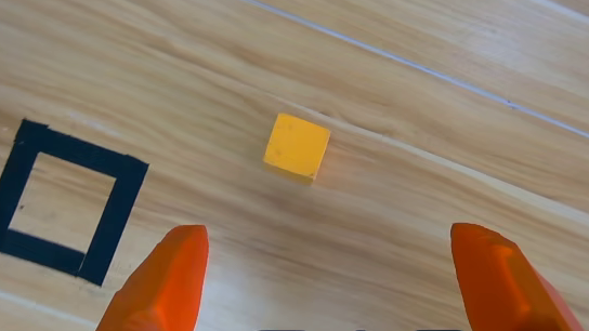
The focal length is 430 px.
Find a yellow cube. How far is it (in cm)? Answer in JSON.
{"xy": [297, 146], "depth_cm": 30.6}
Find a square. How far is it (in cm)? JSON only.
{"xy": [35, 138], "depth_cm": 32.6}
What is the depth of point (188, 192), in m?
0.335
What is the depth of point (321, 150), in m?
0.307
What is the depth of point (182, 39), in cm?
34.0
